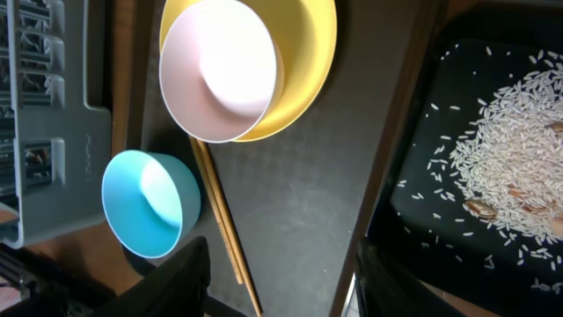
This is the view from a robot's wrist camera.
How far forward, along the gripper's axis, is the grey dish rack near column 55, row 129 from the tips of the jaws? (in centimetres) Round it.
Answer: 23 cm.
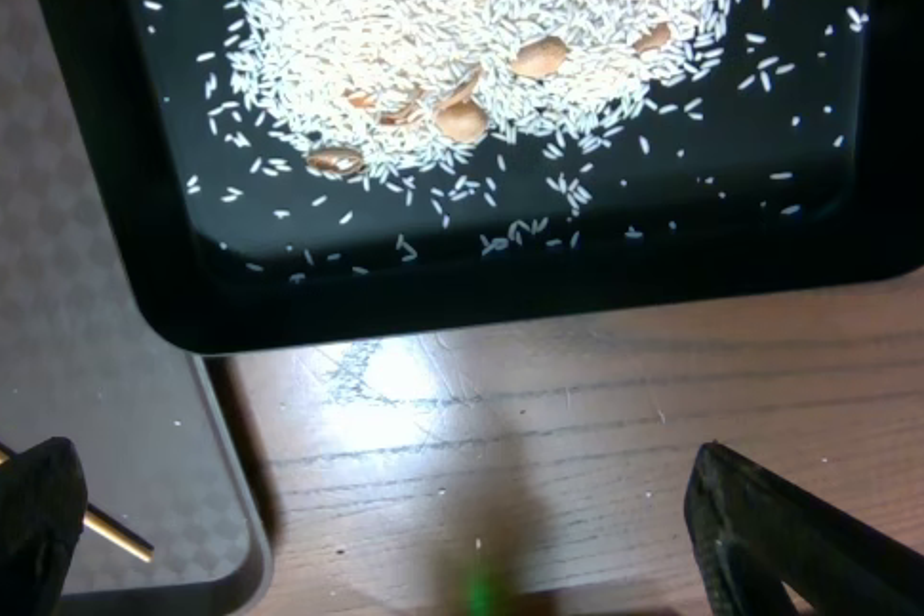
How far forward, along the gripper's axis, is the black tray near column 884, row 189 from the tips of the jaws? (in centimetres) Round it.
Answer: 13 cm.
